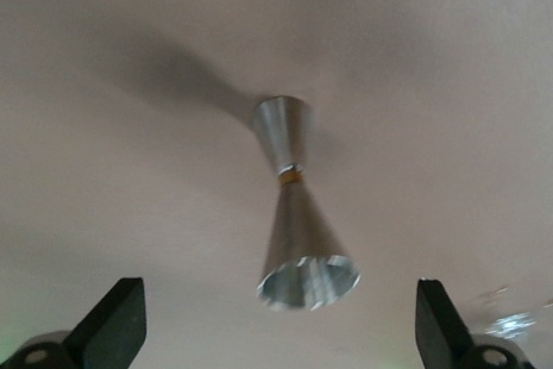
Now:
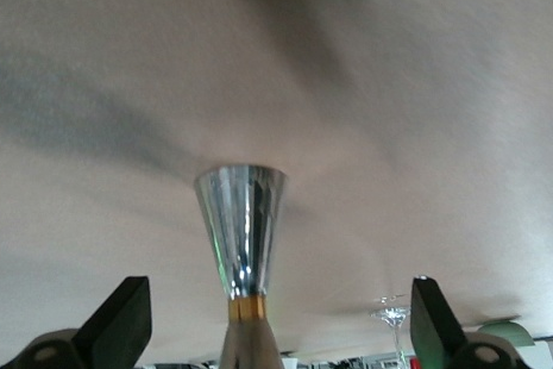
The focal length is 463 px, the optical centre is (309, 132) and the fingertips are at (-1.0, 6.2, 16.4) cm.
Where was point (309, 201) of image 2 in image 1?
[337, 130]
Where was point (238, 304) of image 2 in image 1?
[282, 176]
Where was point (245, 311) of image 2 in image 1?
[288, 178]
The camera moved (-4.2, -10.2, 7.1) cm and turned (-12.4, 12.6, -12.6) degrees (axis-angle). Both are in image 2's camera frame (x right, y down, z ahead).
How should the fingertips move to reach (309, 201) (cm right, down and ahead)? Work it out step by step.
Same point in image 1: (337, 130)
Lens distortion: small
With the camera's turn undone = (337, 130) rotated by (12.4, -12.6, 12.6) degrees = (246, 23)
Disparity in y = 23 - 201 = -178 px
Pixels from centre = 23 - 132 = -109 px
Depth = (focal length · move down - pixels from centre · move ahead) / disparity = (463 · (-10.2) - (-109) · 7.1) / (-178) = (-4722.6 - (-773.9)) / (-178) = -3948.7 / (-178) = 22.2 cm
Right of the camera = (x - centre x) · depth / focal length = (309 - 309) · 22.2 / 463 = 0.0 cm
Down from the camera = (y - centre y) · depth / focal length = (201 - 132) · 22.2 / 463 = 3.3 cm
Offset = (right, down, depth) - fingertips = (0.0, 3.3, 22.2) - (-1.0, 6.2, 16.4) = (1.0, -2.9, 5.8) cm
If I closed now, would that point be between the fingertips? no
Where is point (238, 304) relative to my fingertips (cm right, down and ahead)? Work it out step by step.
Same point in image 1: (282, 176)
Lens distortion: small
With the camera's turn undone = (282, 176) rotated by (12.4, -12.6, 12.6) degrees = (179, 57)
Disparity in y = 57 - 304 = -247 px
Pixels from centre = 57 - 132 = -75 px
Depth = (focal length · move down - pixels from centre · move ahead) / disparity = (463 · (-10.2) - (-75) · 7.1) / (-247) = (-4722.6 - (-532.5)) / (-247) = -4190.1 / (-247) = 17.0 cm
Right of the camera = (x - centre x) · depth / focal length = (238 - 309) · 17.0 / 463 = -2.6 cm
Down from the camera = (y - centre y) · depth / focal length = (304 - 132) · 17.0 / 463 = 6.3 cm
Offset = (right, down, depth) - fingertips = (-2.6, 6.3, 17.0) - (-1.0, 6.2, 16.4) = (-1.6, 0.1, 0.6) cm
If I closed now, would that point be between the fingertips? maybe
